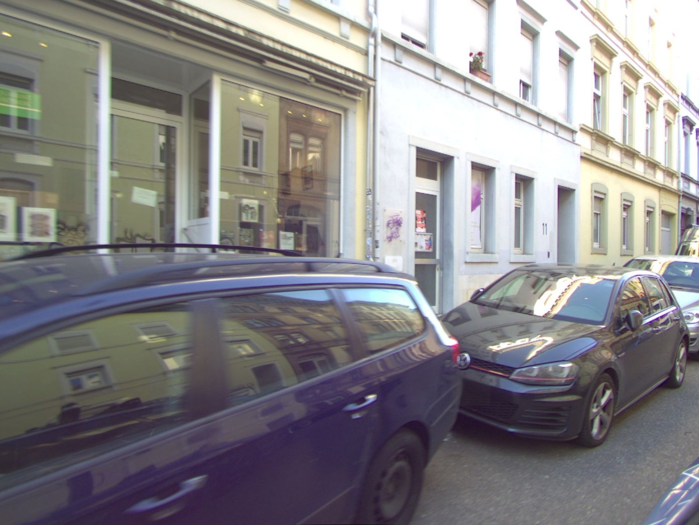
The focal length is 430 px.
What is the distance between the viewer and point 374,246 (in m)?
7.32

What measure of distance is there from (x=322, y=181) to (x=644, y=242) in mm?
14724

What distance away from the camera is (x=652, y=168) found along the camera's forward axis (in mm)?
17300

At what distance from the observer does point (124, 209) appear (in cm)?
986

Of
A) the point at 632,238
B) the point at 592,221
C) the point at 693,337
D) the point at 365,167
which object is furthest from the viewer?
the point at 632,238

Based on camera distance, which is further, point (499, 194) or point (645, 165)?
point (645, 165)

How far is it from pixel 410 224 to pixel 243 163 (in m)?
4.70

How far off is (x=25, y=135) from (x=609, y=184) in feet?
52.1

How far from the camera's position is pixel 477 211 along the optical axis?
975 centimetres

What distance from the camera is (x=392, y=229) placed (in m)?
7.61

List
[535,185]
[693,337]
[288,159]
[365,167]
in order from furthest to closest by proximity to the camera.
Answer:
[535,185], [288,159], [365,167], [693,337]

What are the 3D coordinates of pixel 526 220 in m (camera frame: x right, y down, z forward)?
(4.53, -1.03, 11.13)

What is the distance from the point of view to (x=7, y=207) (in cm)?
480

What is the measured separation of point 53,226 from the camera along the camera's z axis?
190 inches

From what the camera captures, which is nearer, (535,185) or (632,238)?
(535,185)

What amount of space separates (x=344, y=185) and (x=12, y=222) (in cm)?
433

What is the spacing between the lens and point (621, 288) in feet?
14.1

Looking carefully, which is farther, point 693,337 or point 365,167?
point 365,167

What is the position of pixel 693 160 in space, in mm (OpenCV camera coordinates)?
(17183, -4880, 21669)

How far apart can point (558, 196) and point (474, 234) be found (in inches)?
192

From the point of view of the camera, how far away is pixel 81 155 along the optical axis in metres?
9.14

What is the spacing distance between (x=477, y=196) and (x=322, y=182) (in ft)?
12.4

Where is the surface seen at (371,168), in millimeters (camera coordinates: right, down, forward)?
(365, -1484, 7088)
